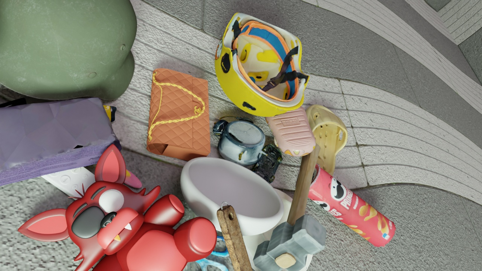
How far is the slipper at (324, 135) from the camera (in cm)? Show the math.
Edge pixels: (317, 104), (332, 175)
Real size across the view ≈ 17.8 cm
Size in pixels = sqrt((332 - 317)^2 + (175 - 104)^2) = 73 px
Focal length ≈ 350 px
Distance = focal length * real size / size in pixels = 350 * 17.8 / 73 = 85.3 cm
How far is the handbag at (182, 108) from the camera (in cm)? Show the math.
Edge pixels: (178, 72), (178, 159)
Real size across the view ≈ 16.1 cm
Size in pixels = 159 - 72 = 87 px
Distance = focal length * real size / size in pixels = 350 * 16.1 / 87 = 64.8 cm
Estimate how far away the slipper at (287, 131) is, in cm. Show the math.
Edge pixels: (286, 112), (301, 156)
Real size across the view ≈ 10.4 cm
Size in pixels = sqrt((301 - 286)^2 + (156 - 112)^2) = 46 px
Distance = focal length * real size / size in pixels = 350 * 10.4 / 46 = 79.1 cm
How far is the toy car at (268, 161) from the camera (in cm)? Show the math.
Edge pixels: (277, 147), (261, 177)
Real size across the view ≈ 6.9 cm
Size in pixels = sqrt((277 - 261)^2 + (177 - 147)^2) = 34 px
Distance = focal length * real size / size in pixels = 350 * 6.9 / 34 = 71.0 cm
